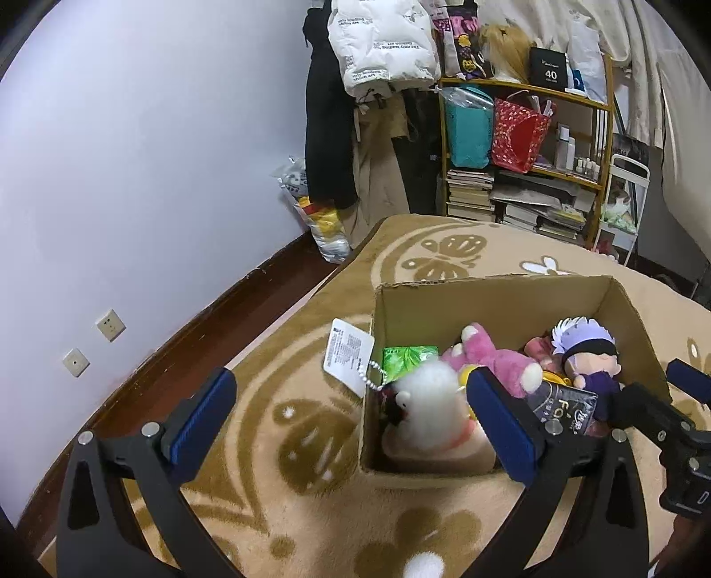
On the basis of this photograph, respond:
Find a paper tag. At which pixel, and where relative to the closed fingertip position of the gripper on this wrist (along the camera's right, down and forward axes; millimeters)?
(348,357), offset (-2, 9, 46)

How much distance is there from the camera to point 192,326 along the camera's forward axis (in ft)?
3.026

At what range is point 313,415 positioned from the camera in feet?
0.851

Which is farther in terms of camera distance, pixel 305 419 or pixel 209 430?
pixel 305 419

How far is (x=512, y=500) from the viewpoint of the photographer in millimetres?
152

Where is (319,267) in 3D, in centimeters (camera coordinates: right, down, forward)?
(-15.3, -10.7, 127.9)

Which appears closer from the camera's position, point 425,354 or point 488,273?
point 425,354

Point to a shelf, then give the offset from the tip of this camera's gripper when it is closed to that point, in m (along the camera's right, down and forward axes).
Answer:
(566, 176), offset (0.803, -0.459, 0.592)

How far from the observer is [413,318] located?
0.235m

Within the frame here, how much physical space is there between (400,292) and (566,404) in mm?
161

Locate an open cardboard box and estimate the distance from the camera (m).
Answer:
(497,302), 0.213 m

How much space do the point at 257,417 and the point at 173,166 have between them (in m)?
0.838

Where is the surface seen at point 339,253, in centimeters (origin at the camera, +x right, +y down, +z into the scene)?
(-5.4, -16.4, 120.9)

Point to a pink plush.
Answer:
(493, 361)

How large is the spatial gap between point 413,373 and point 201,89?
103.2cm

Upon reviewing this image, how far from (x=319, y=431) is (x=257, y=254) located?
0.986m

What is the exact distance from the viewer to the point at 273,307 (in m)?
1.098

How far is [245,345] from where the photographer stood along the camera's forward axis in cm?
95.1

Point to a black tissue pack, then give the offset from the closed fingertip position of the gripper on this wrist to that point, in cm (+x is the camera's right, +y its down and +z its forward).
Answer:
(561, 406), offset (15.2, 4.9, 1.1)

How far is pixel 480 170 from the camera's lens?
0.913 m

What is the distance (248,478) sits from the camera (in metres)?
0.208

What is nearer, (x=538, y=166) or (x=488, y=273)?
(x=488, y=273)

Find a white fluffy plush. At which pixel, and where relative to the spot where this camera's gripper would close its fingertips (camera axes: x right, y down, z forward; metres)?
[429, 399], offset (0.044, 0.027, 0.012)
